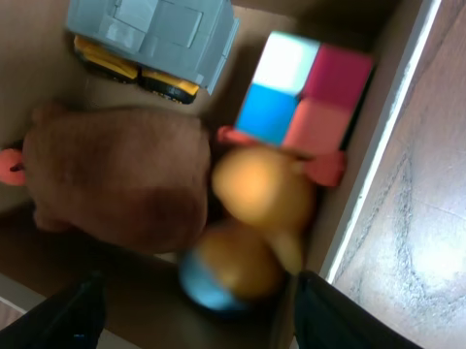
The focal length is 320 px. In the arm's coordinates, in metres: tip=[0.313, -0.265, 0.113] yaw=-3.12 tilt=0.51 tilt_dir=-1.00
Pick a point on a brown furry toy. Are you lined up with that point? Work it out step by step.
Brown furry toy: at (113, 163)
Where the gripper would land: (230, 238)
Error right in the picture ≈ -0.048 m
Error up in the picture ≈ 0.038 m
Picture right, in the arm's axes = (cos(yaw), sin(yaw)) = (cos(-3.12), sin(-3.12)) = (-1.000, -0.022)
Picture up, in the arm's axes = (-sin(yaw), cos(yaw)) = (0.022, -1.000)
Move = error right × picture right + error up × picture up = -0.048 × (-1.000, -0.022) + 0.038 × (0.022, -1.000) = (0.049, -0.037) m
Target = tip + move = (0.313, -0.265) + (0.049, -0.037) = (0.362, -0.302) m
Distance to move = √(0.049² + (-0.037)²) = 0.061 m
Lined up (within 0.02 m)? 0.061 ≥ 0.02, so no
